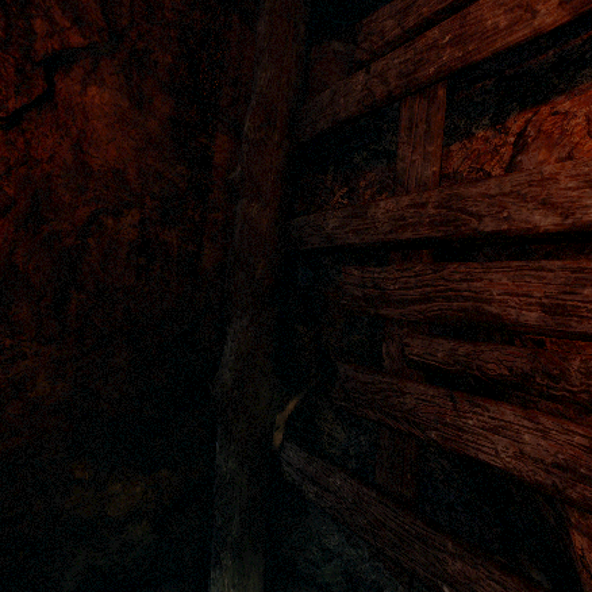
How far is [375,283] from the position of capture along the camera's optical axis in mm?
2062

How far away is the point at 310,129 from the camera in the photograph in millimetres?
2585

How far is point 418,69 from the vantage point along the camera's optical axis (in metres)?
1.89

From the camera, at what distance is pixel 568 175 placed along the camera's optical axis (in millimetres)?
1355

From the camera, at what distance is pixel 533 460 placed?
1422mm

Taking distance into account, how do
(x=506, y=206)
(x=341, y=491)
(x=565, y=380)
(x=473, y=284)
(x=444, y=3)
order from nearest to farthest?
(x=565, y=380), (x=506, y=206), (x=473, y=284), (x=444, y=3), (x=341, y=491)

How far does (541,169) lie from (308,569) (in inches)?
113

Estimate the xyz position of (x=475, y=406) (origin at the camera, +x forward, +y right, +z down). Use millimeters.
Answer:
(1600, 643, 394)

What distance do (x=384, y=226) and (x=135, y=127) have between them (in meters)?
1.71

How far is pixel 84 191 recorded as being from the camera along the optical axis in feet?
8.16

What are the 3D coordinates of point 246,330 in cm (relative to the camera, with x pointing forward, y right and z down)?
(267, -31, 21)

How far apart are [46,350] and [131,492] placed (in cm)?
106

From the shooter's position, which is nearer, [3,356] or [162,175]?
[3,356]

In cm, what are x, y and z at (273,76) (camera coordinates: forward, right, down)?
(266, -14, -138)

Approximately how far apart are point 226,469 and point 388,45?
8.27 ft

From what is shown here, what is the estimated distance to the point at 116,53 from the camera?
255 cm

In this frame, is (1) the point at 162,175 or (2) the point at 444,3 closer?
(2) the point at 444,3

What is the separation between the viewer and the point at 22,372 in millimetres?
2333

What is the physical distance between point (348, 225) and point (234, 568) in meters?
2.15

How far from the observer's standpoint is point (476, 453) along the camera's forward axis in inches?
62.4

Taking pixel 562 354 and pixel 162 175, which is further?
pixel 162 175

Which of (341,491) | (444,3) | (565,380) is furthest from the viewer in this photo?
(341,491)

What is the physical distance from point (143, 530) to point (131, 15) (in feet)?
10.6
